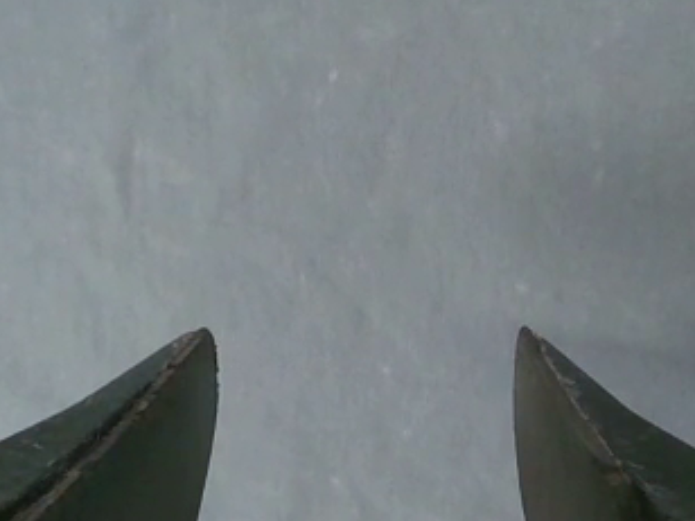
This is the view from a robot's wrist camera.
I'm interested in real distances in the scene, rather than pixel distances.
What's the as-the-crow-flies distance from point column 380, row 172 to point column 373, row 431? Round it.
0.07 metres
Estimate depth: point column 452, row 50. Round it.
0.21 metres
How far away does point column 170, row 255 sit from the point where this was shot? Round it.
0.25 metres
